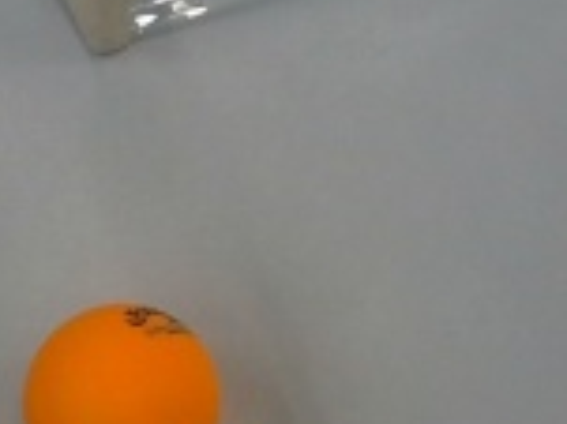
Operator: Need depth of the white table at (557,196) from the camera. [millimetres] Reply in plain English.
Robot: 220 millimeters.
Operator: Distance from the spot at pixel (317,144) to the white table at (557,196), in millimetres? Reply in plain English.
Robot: roughly 64 millimeters
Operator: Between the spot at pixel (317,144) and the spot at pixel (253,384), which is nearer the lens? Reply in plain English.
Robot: The spot at pixel (253,384), I think.
